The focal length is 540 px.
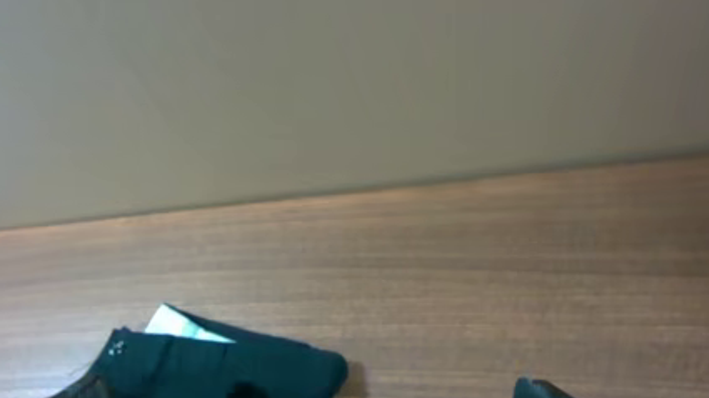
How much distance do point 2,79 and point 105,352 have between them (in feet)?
0.952

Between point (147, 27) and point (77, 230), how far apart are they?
1.195 feet

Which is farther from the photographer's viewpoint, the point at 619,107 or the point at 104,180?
the point at 104,180

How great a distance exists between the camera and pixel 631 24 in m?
0.427

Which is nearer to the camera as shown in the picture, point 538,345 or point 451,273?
point 538,345

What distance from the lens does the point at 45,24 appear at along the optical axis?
459 mm

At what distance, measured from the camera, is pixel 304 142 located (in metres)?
0.558

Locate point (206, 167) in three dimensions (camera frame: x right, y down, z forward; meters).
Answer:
(-0.168, -0.036, 0.602)

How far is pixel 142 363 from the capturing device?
1.635 ft

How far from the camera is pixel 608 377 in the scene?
1.361 feet

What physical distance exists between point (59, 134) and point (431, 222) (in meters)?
0.413

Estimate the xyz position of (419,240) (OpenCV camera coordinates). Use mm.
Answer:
(64, 42, 544)

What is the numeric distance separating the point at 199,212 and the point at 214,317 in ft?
0.530

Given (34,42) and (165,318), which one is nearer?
(34,42)

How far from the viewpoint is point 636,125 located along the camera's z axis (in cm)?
50.9

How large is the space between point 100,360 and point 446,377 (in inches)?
13.13

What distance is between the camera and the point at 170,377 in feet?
1.590

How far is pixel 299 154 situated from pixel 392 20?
0.619ft

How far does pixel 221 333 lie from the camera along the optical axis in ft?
1.705

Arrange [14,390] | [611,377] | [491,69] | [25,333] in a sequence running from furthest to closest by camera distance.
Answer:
[25,333], [14,390], [491,69], [611,377]

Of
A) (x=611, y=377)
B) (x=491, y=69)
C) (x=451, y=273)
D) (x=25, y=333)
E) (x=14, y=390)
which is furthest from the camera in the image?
(x=25, y=333)

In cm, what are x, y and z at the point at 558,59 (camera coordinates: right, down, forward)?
(16.8, -11.6, 45.8)

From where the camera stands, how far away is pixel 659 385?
0.402 m
